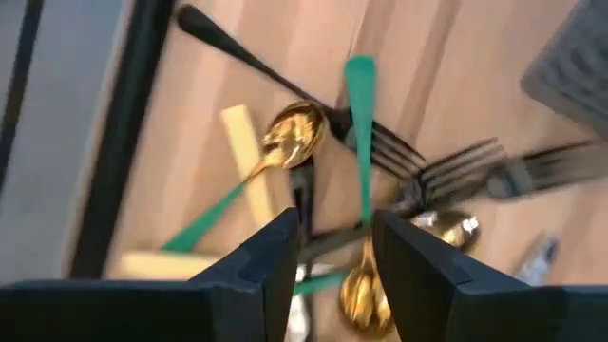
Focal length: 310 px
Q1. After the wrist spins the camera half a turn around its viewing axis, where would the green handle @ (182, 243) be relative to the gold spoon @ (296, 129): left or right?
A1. right

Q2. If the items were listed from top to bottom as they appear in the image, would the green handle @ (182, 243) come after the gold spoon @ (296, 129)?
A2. yes

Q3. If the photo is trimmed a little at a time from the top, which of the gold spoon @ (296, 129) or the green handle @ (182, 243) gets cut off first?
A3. the gold spoon

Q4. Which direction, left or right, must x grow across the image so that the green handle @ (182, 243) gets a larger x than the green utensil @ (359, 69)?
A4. left

